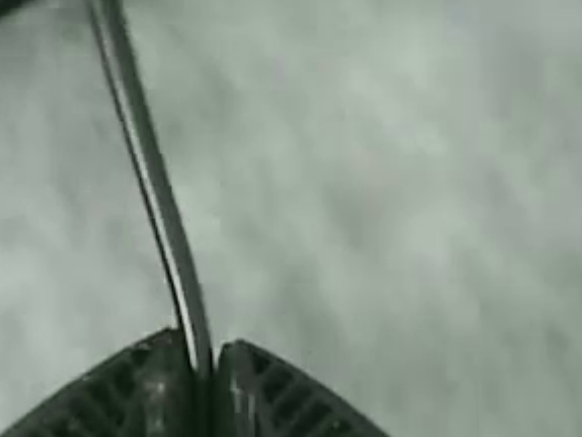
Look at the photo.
<question>checking depth order, the point at (223,399) or the point at (227,185) nearer the camera? Answer in a sentence.</question>
<answer>The point at (223,399) and the point at (227,185) differ in depth, and the closer of them is the point at (223,399).</answer>
<question>What depth would a depth sensor at the camera report for the point at (302,53)? Answer in a sentence.</question>
<answer>The camera is separated from the point at (302,53) by 16.7 centimeters.</answer>
<question>Work out which of the point at (209,177) and the point at (257,409) is closer to the camera. Answer in a sentence.</question>
<answer>Looking at the point at (209,177) and the point at (257,409), the camera sits closer to the point at (257,409).</answer>
<question>For this image, determine the depth of the point at (233,320). Answer in a sentence.</question>
<answer>The estimated depth of the point at (233,320) from the camera is 16.9 centimeters.</answer>
